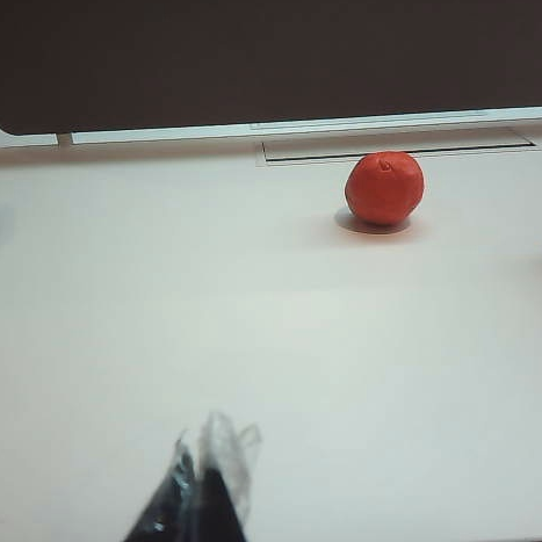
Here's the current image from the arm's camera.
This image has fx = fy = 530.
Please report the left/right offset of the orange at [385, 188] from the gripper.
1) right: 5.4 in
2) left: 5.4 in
1) right: 5.4 in
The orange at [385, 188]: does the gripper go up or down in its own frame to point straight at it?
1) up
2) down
2) down
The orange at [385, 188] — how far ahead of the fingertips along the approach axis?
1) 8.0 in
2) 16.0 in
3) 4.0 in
2) 16.0 in
